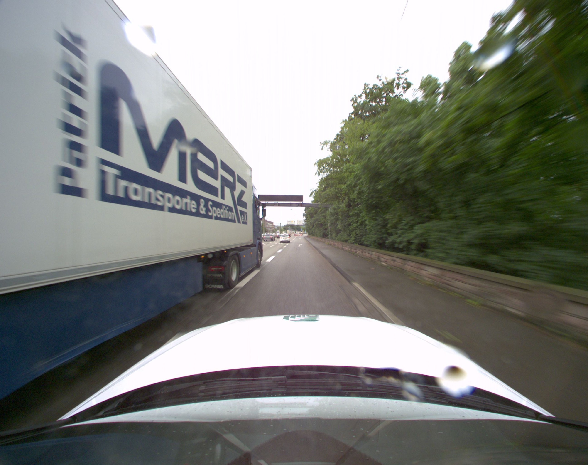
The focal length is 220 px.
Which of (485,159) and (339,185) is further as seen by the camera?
(339,185)

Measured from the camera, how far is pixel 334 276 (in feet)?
25.3

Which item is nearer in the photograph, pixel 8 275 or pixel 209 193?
pixel 8 275

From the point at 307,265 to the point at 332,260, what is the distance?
1566 mm

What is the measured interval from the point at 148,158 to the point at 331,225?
2407 cm

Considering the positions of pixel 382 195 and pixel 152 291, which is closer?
pixel 152 291

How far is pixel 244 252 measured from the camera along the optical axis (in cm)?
744

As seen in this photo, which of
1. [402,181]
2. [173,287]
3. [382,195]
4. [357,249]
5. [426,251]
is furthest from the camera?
[357,249]

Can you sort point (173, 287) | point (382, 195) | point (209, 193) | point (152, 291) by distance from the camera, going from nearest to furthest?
point (152, 291) → point (173, 287) → point (209, 193) → point (382, 195)

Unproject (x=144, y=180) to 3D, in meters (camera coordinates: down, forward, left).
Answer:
(-0.63, 2.77, 1.93)

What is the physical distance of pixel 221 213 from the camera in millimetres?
5338

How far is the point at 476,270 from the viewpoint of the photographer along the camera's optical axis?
541cm

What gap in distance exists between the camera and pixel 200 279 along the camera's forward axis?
505cm

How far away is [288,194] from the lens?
3140cm

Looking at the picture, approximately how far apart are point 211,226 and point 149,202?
1.92m

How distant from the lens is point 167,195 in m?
3.22

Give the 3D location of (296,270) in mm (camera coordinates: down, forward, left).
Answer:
(1588, 8946, 72)

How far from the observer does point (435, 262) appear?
6132mm

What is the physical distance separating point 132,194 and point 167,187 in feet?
2.05

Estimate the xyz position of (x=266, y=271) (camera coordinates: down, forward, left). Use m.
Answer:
(1.59, 8.73, 1.27)

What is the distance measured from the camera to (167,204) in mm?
3282

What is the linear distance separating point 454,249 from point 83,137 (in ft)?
23.3

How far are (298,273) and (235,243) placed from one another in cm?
287
